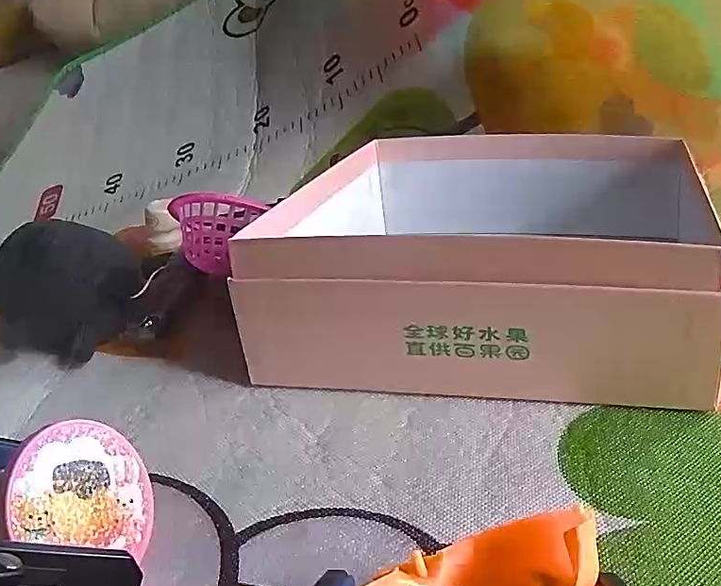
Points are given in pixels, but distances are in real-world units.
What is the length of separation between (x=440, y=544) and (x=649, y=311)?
113 mm

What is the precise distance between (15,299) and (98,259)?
0.052m

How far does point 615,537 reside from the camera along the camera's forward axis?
0.654 feet

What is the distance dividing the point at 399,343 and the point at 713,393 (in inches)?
4.93

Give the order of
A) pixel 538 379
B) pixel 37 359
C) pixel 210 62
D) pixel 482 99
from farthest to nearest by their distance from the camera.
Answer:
pixel 210 62
pixel 482 99
pixel 37 359
pixel 538 379

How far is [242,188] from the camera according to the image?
2.211 ft

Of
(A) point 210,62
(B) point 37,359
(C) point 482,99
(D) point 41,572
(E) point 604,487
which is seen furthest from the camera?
(A) point 210,62

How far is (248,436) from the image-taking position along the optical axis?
28.1 cm

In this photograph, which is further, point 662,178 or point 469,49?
point 469,49

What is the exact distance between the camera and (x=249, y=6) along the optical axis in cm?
79.8

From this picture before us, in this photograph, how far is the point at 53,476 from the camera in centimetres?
19.4

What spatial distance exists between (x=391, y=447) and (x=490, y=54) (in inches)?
15.04

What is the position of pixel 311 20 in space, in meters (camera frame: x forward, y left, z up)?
(0.702, 0.058, 0.287)

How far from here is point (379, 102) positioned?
62.1 centimetres

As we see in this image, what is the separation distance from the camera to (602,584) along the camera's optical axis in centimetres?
11.3

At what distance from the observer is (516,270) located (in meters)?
0.252

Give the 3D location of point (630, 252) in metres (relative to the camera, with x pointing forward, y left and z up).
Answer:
(0.234, -0.093, 0.016)

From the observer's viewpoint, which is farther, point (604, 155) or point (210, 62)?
point (210, 62)

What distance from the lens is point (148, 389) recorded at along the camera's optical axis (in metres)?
0.333

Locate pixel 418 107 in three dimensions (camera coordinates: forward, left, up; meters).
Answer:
(0.588, -0.046, 0.160)

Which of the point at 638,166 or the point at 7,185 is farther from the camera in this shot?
the point at 7,185

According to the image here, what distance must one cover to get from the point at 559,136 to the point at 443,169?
0.251 ft

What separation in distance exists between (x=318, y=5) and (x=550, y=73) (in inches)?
11.85
